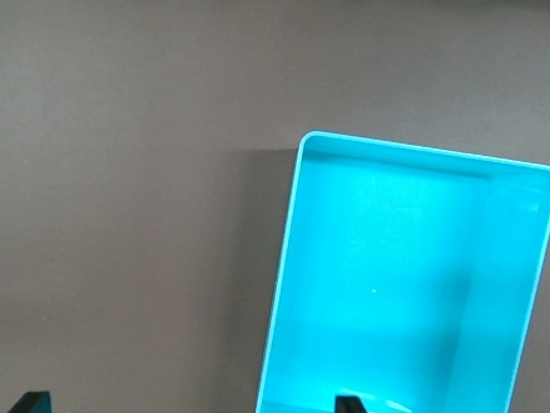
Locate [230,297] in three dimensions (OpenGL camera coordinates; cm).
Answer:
(-5.3, -10.6, -55.5)

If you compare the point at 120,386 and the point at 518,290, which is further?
the point at 120,386

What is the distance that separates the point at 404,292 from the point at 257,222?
188 millimetres

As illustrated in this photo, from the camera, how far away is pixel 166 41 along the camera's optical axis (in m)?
0.531

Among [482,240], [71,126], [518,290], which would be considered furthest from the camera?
[482,240]

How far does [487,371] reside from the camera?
20.25 inches

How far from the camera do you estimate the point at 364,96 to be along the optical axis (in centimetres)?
55.1

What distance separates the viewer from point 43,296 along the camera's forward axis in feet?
1.766

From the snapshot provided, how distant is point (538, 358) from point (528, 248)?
0.180 metres

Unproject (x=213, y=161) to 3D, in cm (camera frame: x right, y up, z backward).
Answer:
(-7.0, 5.0, -54.3)

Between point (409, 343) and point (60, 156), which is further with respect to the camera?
point (409, 343)

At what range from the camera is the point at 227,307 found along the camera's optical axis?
0.555m

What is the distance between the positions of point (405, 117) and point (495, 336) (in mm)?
250

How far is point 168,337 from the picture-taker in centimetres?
55.2

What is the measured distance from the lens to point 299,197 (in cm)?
55.0

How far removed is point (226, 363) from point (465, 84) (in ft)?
1.366

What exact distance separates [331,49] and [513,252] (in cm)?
28.6

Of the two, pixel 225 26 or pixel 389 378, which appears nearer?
pixel 225 26

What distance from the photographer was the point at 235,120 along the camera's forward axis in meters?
0.542

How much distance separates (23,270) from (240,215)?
262mm

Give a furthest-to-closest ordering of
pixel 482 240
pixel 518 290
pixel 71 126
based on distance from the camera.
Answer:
1. pixel 482 240
2. pixel 71 126
3. pixel 518 290

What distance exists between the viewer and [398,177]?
1.830ft

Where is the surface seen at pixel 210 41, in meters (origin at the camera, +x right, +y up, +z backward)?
(-0.072, 0.181, -0.535)
